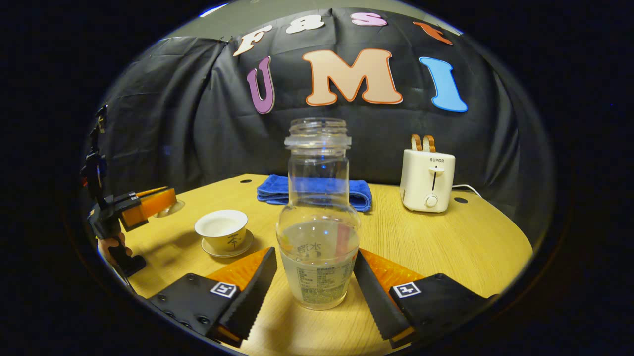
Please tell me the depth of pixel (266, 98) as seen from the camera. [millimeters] 573 mm
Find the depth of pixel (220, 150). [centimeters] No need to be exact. 76 cm
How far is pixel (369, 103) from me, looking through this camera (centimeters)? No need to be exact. 49 cm
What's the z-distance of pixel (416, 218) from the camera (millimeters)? 308 mm
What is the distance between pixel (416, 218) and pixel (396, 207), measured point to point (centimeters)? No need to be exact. 8 cm
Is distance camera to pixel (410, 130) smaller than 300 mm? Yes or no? no
